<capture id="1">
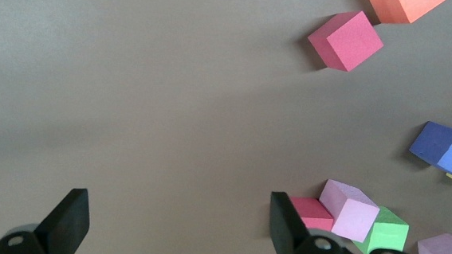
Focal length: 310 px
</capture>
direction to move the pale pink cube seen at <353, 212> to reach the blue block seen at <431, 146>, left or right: right
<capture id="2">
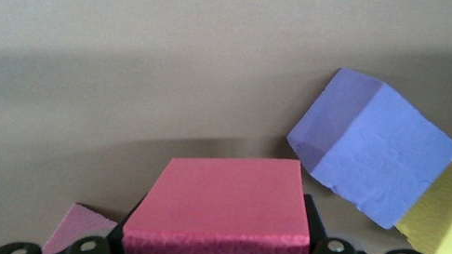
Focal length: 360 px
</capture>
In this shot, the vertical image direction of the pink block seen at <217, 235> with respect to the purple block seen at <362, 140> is down.
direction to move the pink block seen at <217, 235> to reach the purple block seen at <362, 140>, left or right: right
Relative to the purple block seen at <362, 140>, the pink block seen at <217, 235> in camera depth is closer.
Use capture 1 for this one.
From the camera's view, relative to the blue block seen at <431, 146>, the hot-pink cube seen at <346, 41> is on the left.
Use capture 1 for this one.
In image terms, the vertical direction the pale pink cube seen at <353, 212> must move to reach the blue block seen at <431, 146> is up.
